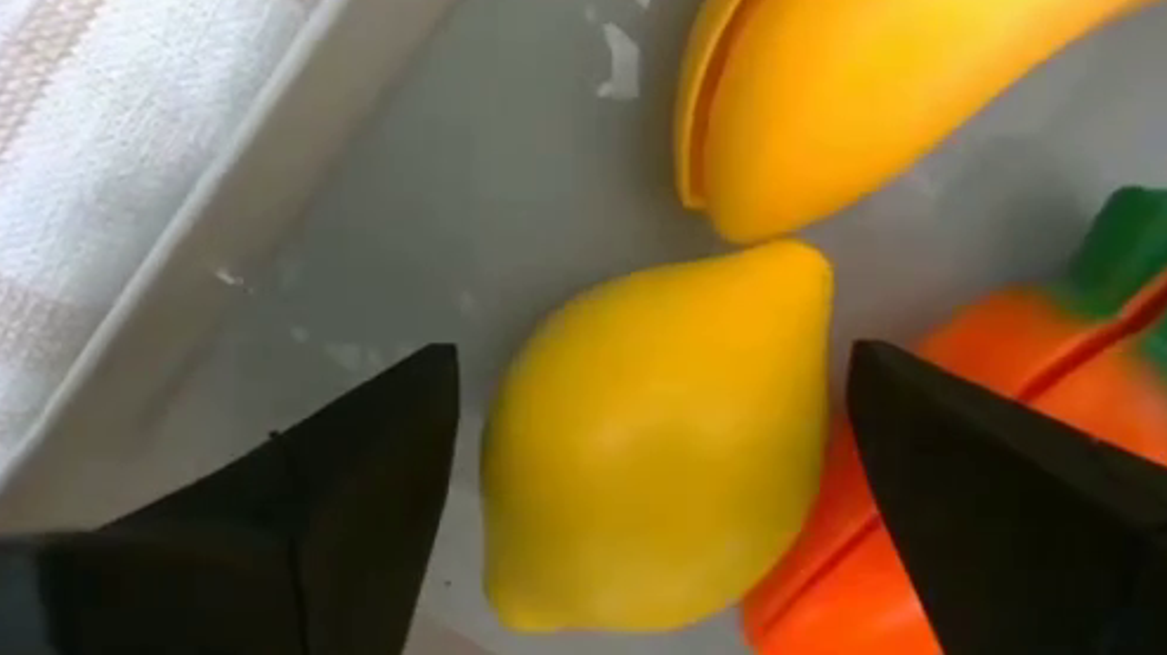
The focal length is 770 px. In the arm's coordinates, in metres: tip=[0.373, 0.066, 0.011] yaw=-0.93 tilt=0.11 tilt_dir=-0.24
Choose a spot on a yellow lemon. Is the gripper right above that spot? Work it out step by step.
Yellow lemon: pixel (655, 436)
Going straight down, the gripper lands at: (652, 378)
Error right in the picture ≈ -0.003 m
Error up in the picture ≈ 0.002 m
Picture right, in the arm's axes = (cos(yaw), sin(yaw)) = (cos(-0.93), sin(-0.93)) = (0.598, -0.802)
Picture up, in the arm's axes = (-sin(yaw), cos(yaw)) = (0.802, 0.598)
Move = error right · picture right + error up · picture up = -0.003 · (0.598, -0.802) + 0.002 · (0.802, 0.598) = (0.000, 0.004) m
Goal = tip + move = (0.373, 0.066) + (0.000, 0.004) = (0.373, 0.070) m
Distance to move = √(0.000² + 0.004²) = 0.004 m
Lined up (within 0.02 m)? 0.004 < 0.02, so yes
